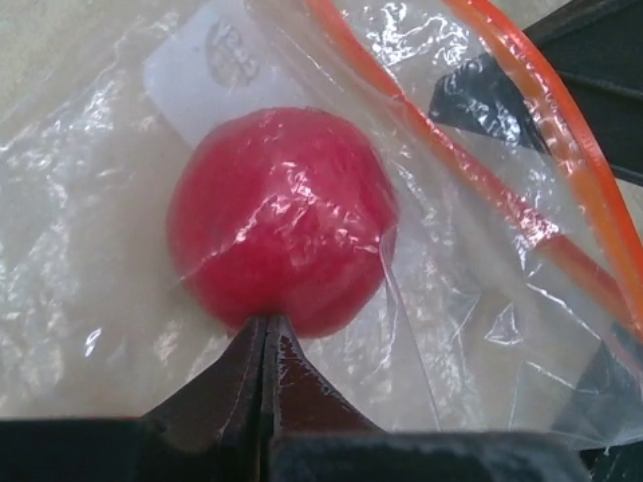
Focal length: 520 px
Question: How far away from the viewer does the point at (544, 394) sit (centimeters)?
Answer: About 23.9 centimeters from the camera.

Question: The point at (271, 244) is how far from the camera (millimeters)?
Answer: 138 millimeters or so.

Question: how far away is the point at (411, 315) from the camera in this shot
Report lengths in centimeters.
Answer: Roughly 21.9 centimeters from the viewpoint.

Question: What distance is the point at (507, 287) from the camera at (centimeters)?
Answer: Looks like 22.8 centimeters.

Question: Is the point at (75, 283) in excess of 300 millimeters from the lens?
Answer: no

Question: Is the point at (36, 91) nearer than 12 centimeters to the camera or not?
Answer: no

